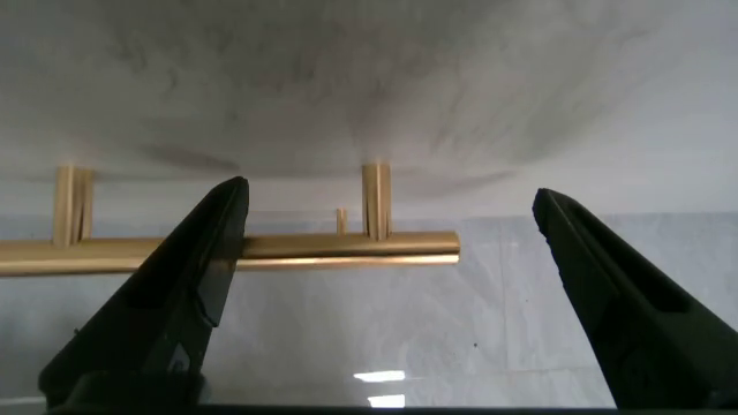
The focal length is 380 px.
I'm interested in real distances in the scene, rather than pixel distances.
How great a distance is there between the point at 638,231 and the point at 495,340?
0.917 feet

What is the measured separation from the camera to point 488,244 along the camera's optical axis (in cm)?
53.1

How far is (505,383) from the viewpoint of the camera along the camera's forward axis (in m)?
0.518

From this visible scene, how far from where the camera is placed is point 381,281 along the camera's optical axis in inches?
19.88

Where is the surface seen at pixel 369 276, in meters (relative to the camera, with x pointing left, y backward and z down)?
(-0.003, -0.503, 0.090)

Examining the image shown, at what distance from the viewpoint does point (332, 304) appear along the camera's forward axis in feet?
1.626

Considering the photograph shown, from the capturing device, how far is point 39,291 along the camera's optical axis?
45.2 cm

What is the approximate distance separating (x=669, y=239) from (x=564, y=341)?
23.4cm

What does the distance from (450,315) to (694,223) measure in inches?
16.45

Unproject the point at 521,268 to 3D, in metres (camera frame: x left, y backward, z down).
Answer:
(-0.218, -0.534, 0.084)

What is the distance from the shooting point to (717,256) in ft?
1.915

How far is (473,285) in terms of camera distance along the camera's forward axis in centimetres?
52.2

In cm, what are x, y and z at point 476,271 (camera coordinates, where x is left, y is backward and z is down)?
(-15.1, -52.4, 8.7)

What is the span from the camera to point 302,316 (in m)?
0.490

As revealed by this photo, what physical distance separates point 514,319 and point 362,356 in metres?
0.218

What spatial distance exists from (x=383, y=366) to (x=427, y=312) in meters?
0.090

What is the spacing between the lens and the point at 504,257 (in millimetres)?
532

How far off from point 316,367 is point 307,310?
2.90 inches
